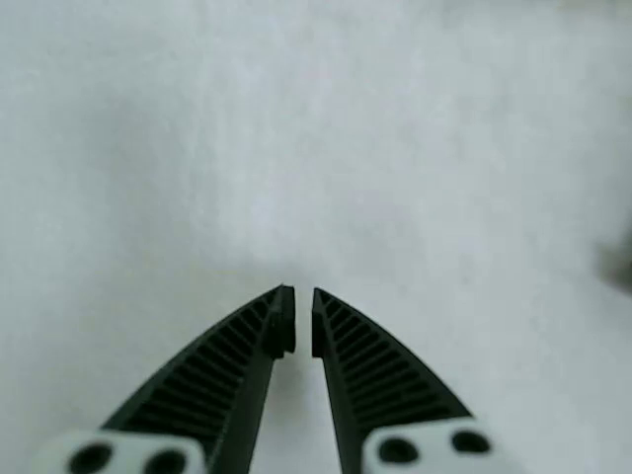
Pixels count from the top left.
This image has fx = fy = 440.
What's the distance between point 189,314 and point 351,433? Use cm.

9.1 cm

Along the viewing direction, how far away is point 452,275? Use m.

0.138 m

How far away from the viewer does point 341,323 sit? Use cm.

11.5 cm

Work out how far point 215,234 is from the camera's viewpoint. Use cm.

15.8 cm

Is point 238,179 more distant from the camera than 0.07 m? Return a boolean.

true

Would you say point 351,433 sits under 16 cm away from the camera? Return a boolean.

true

